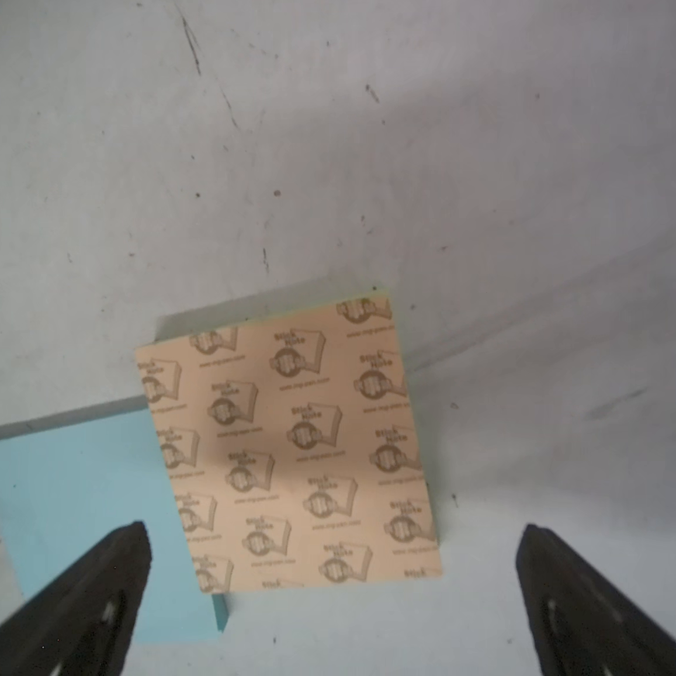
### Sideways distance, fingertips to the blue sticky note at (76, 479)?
8.9 cm to the left

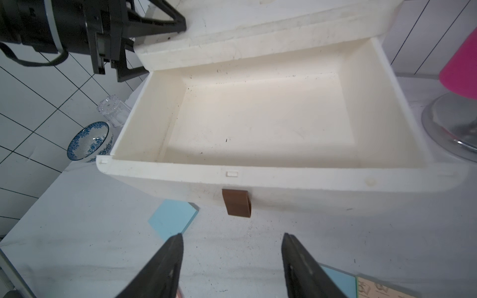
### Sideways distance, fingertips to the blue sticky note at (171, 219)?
12.6 cm to the left

